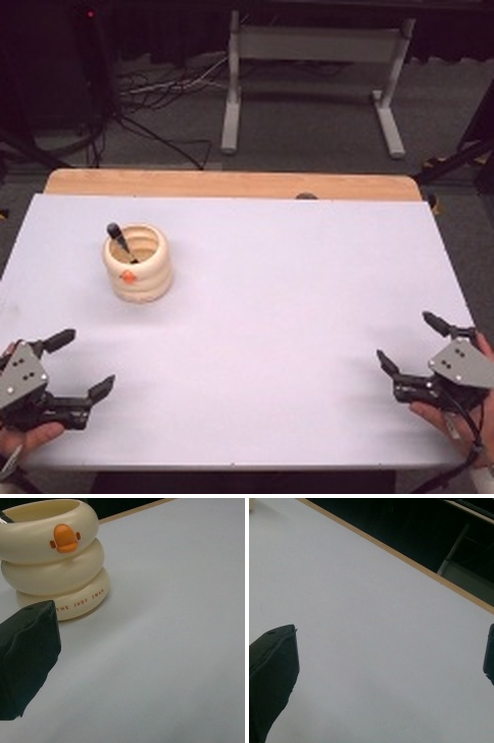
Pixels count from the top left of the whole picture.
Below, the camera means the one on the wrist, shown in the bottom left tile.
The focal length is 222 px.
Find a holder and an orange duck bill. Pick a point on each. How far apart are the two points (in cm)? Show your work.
Holder: at (49, 556), depth ≈ 18.6 cm
Orange duck bill: at (63, 539), depth ≈ 17.9 cm
Difference across the image ≈ 1.9 cm
Depth difference = 18.6 - 17.9 = 0.7 cm
Total distance = √(difference across the image² + depth difference²) = √(1.9² + 0.7²) = 2.0 cm
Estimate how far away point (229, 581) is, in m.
0.271
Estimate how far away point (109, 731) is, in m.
0.142
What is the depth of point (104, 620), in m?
0.231
